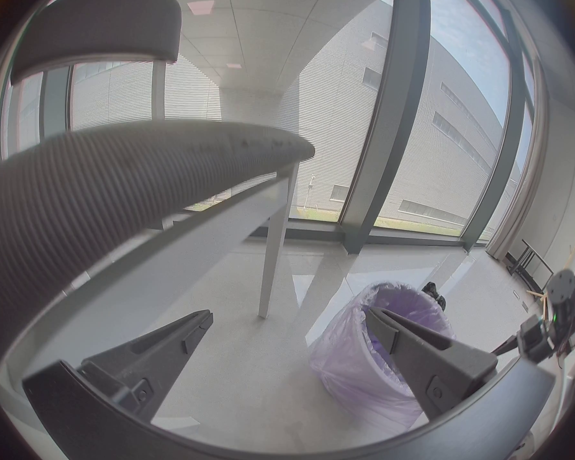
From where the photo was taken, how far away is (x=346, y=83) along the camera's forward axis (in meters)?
0.487

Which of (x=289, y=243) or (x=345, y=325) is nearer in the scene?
(x=345, y=325)

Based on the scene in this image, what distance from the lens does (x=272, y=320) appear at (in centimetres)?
43.4

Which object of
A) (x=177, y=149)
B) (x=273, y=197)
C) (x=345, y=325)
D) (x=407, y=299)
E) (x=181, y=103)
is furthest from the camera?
(x=181, y=103)

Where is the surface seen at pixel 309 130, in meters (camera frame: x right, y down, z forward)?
(0.087, -0.386, 0.584)

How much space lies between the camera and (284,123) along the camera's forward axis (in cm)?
55.6

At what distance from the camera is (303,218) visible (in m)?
0.811

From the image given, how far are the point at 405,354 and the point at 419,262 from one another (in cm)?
104.0

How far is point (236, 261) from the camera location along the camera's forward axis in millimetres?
595

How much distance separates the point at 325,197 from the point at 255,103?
491 millimetres

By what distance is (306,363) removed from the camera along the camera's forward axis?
1.128 feet

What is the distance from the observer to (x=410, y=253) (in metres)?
0.869

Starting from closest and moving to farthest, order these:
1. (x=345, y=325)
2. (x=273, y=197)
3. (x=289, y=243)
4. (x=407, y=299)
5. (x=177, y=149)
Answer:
1. (x=177, y=149)
2. (x=273, y=197)
3. (x=345, y=325)
4. (x=407, y=299)
5. (x=289, y=243)

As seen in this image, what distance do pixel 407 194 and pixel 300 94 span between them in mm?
772

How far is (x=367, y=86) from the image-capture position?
496 mm

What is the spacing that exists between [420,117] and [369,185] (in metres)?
0.480

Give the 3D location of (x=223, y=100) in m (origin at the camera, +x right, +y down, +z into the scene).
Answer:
(-0.224, -0.459, 0.474)

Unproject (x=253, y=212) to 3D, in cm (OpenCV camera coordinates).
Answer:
(-3.2, -1.7, 15.8)

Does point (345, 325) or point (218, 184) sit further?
point (345, 325)

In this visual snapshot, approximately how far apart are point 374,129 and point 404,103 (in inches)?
6.78

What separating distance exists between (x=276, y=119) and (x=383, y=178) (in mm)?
455

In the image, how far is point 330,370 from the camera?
9.78 inches

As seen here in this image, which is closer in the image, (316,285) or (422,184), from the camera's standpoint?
(316,285)
